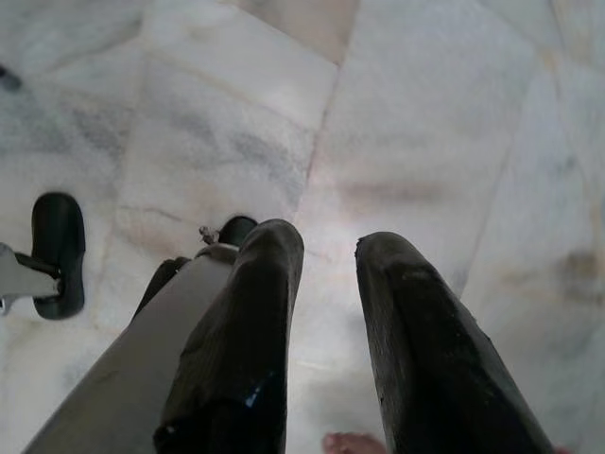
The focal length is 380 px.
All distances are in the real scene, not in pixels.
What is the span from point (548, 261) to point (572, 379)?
272 millimetres

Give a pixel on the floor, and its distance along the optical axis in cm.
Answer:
[454,113], 63.4 cm

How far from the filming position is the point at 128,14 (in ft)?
1.896

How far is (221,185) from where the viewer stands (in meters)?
0.613

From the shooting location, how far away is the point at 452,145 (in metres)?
0.640

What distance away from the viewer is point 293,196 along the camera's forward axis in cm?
62.4

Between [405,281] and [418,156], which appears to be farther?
[418,156]

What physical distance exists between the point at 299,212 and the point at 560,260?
0.485 metres

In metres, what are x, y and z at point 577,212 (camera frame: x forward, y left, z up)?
(0.677, -0.496, 0.013)

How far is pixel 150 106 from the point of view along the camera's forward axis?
594 millimetres

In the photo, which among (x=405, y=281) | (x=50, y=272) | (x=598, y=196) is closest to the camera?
(x=405, y=281)

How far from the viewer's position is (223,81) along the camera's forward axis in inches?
23.50

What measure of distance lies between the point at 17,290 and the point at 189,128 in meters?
0.326

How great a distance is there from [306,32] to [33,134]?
1.479 feet

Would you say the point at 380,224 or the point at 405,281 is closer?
the point at 405,281

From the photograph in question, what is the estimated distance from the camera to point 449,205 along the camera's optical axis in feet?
2.144

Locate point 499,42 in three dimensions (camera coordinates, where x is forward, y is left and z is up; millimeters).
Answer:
(629, -331, 294)

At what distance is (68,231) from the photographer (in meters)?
0.596
